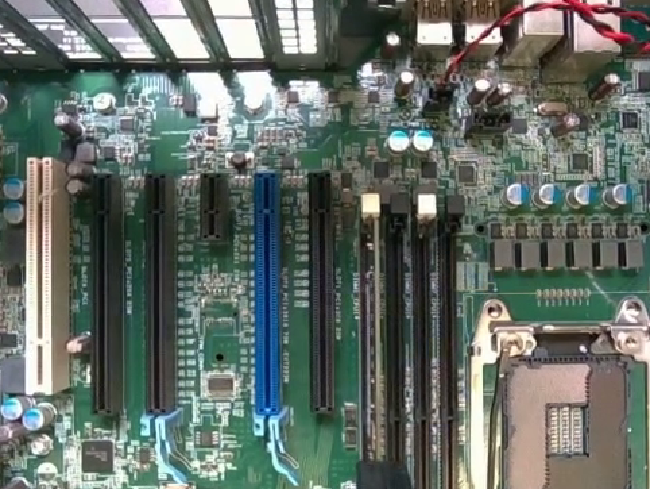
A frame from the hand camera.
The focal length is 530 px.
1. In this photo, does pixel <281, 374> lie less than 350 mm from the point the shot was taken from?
yep
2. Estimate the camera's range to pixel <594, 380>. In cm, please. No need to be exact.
approximately 20 cm
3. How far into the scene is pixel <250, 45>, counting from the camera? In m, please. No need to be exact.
approximately 0.20 m
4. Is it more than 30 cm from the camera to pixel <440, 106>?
nope
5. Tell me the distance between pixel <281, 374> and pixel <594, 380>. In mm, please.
approximately 123 mm
